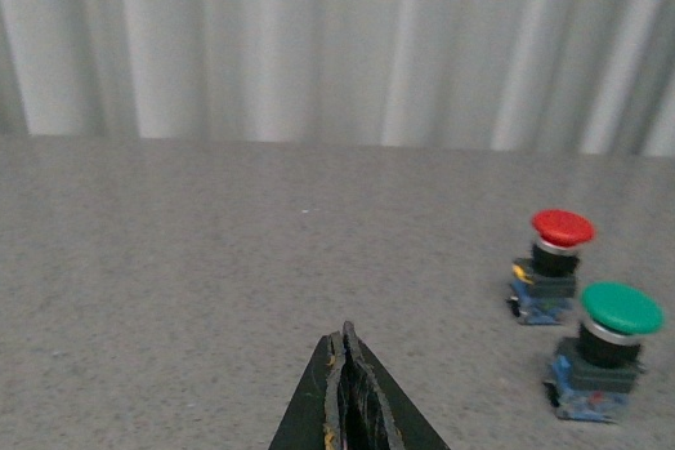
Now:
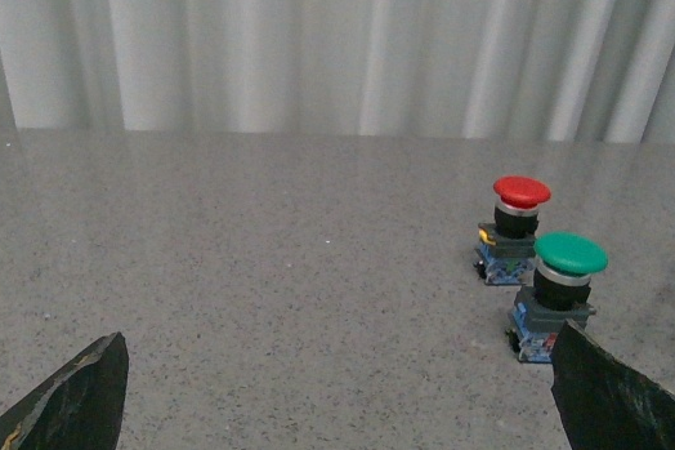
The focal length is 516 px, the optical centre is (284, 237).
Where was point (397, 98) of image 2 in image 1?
[422, 108]
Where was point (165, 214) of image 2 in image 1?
[180, 235]
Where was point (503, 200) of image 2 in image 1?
[542, 237]
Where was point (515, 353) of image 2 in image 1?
[554, 408]
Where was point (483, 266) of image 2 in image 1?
[517, 303]
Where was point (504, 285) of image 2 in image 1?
[540, 325]
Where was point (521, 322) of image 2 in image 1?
[562, 377]
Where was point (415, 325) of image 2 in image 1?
[444, 372]
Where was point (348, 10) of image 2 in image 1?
[373, 16]
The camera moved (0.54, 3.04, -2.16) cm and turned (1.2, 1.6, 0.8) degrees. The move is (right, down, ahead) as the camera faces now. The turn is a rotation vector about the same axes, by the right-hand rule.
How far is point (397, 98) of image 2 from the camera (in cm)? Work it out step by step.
Same point in image 1: (422, 108)
Lens distortion: small
Without the rotation = (422, 108) rotated by (-1.2, -1.6, -0.8) degrees = (404, 118)
Disparity in y = 118 - 98 = 20 px
Pixels from centre = 118 - 237 = -119 px
Depth = (focal length * move down - pixels from centre * move ahead) / disparity = (516 * 3.04 - (-119) * (-2.16)) / 20 = (1568.64 - 257.04) / 20 = 1311.6 / 20 = 65.6 cm
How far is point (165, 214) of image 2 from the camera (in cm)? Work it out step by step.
Same point in image 1: (180, 235)
Lens distortion: small
Without the rotation = (180, 235) rotated by (-1.2, -1.6, -0.8) degrees = (165, 247)
Disparity in y = 247 - 214 = 33 px
Pixels from centre = 247 - 237 = 10 px
Depth = (focal length * move down - pixels from centre * move ahead) / disparity = (516 * 3.04 - 10 * (-2.16)) / 33 = (1568.64 - (-21.6)) / 33 = 1590.24 / 33 = 48.2 cm
